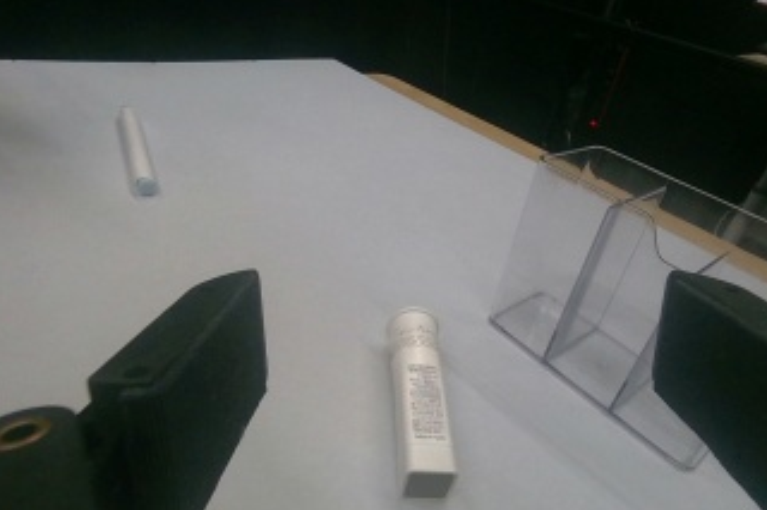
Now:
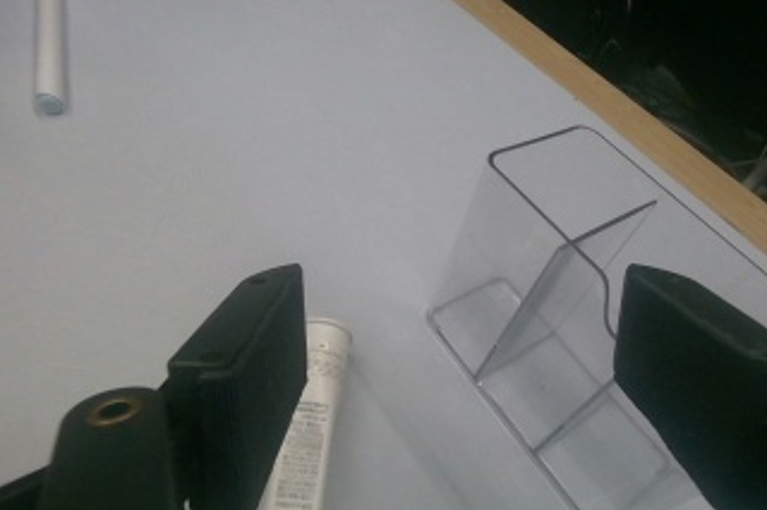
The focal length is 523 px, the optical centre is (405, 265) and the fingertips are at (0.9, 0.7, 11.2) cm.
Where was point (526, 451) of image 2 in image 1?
[601, 410]
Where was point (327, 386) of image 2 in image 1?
[432, 354]
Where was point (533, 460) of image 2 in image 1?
[609, 417]
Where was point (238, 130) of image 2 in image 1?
[295, 201]
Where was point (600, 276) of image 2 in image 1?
[649, 224]
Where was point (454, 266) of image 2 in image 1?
[505, 283]
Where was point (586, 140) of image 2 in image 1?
[603, 155]
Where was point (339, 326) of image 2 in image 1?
[430, 315]
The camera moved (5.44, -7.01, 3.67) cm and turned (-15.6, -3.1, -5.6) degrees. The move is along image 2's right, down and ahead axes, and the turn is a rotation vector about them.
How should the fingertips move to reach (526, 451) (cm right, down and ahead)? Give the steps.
Same point in image 1: (601, 410)
Lens distortion: small
With the camera's turn undone = (601, 410) rotated by (15.6, 3.1, 5.6) degrees = (617, 285)
Shift in y = 285 − 451 = -166 px
Pixels from centre = 285 − 265 = 20 px
Depth = (focal length × move down − pixels from centre × move ahead) / shift = (523 × (-7.01) − 20 × 3.67) / (-166) = (-3666.23 − 73.4) / (-166) = -3739.63 / (-166) = 22.5 cm
Right of the camera = (x − centre x) × depth / focal length = (526 − 405) × 22.5 / 523 = 5.2 cm
Down from the camera = (y − centre y) × depth / focal length = (451 − 265) × 22.5 / 523 = 8.0 cm
From the fingertips = (right, down, depth) − fingertips = (5.2, 8.0, 22.5) − (0.9, 0.7, 11.2) = (4.3, 7.3, 11.3) cm
Between the fingers? no
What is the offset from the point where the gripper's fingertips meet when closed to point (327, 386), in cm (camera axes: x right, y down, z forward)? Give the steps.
Same point in image 1: (432, 354)
Lens distortion: small
With the camera's turn undone = (432, 354) rotated by (15.6, 3.1, 5.6) degrees = (458, 214)
Shift in y = 214 − 386 = -172 px
Pixels from centre = 214 − 265 = -51 px
Depth = (focal length × move down − pixels from centre × move ahead) / shift = (523 × (-7.01) − (-51) × 3.67) / (-172) = (-3666.23 − (-187.17)) / (-172) = -3479.06 / (-172) = 20.2 cm
Right of the camera = (x − centre x) × depth / focal length = (327 − 405) × 20.2 / 523 = -3.0 cm
Down from the camera = (y − centre y) × depth / focal length = (386 − 265) × 20.2 / 523 = 4.7 cm
From the fingertips = (right, down, depth) − fingertips = (-3.0, 4.7, 20.2) − (0.9, 0.7, 11.2) = (-3.9, 4.0, 9.0) cm
Between the fingers? no
